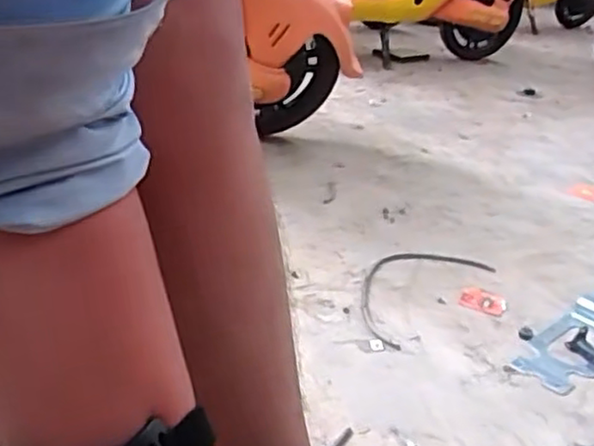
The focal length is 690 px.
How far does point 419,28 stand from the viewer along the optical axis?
280.9 centimetres

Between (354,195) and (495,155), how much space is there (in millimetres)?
558

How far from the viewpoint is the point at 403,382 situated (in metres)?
0.881

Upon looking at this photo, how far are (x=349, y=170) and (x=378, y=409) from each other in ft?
2.556

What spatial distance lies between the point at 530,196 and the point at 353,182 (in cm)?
39.1

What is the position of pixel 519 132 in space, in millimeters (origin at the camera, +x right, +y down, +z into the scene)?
(613, -250, 1878)

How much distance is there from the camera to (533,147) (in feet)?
5.883

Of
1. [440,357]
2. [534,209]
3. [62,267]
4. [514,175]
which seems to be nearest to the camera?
[62,267]

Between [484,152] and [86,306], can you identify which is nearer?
[86,306]

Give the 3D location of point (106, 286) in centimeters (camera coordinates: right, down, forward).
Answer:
(-7.9, 2.6, 28.8)

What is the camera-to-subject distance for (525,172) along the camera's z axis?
1.632m

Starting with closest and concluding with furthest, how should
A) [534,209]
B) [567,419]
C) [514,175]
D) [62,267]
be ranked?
[62,267]
[567,419]
[534,209]
[514,175]

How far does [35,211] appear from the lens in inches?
10.65

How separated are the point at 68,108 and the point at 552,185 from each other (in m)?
1.448

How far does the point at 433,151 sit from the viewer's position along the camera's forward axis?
1.714m

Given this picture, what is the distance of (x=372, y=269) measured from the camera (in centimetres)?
112.2

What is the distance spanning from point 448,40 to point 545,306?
5.991 ft

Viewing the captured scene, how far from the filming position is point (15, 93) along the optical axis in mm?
242

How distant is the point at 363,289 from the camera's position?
41.57 inches

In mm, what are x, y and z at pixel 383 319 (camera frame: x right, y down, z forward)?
(126, 139, 992)

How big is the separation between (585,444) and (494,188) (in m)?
0.825

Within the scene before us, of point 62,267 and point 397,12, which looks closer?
point 62,267

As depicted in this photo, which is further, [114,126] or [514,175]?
[514,175]
